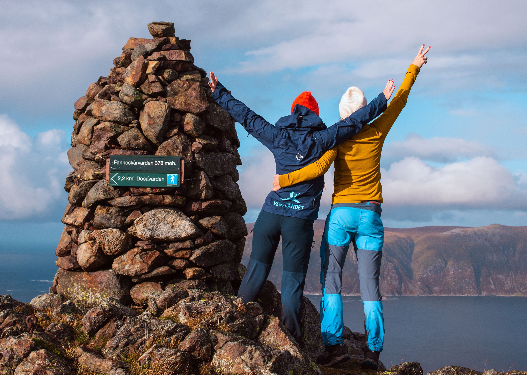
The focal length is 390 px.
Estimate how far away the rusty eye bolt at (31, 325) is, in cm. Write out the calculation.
Edges: (31, 314), (31, 333)
True span ≈ 27.5 cm
Apparent span = 333 - 314 = 19 px
Distance = focal length · true span / apparent span = 390 · 27.5 / 19 = 564.5 cm
